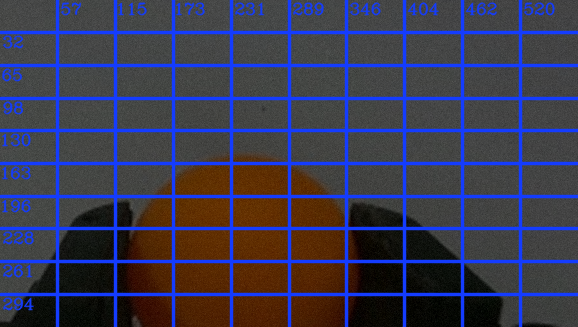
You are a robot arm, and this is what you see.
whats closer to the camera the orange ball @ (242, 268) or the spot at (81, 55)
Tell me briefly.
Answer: The orange ball @ (242, 268) is nearer the lens.
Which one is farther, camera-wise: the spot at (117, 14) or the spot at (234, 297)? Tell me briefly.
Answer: Looks like the spot at (117, 14).
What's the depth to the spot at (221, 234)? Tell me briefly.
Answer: Somewhere near 0.078 meters.
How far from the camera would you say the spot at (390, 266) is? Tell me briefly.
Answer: Depth: 0.083 meters.
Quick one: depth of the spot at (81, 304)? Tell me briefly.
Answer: Looks like 0.064 meters.
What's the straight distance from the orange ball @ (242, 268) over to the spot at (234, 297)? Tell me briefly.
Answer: Approximately 0.004 meters.
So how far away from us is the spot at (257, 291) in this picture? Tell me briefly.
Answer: Estimated at 0.077 meters.
